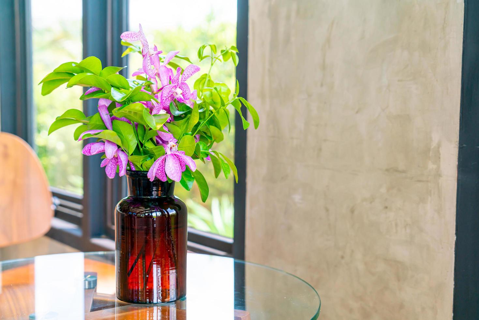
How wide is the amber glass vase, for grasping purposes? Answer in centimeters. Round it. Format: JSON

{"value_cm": 10}

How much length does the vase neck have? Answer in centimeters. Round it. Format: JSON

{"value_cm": 7}

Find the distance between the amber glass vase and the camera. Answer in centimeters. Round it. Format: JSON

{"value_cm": 97}

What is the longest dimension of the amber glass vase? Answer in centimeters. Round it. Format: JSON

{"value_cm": 18}

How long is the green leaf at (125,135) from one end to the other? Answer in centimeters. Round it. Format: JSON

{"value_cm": 5}

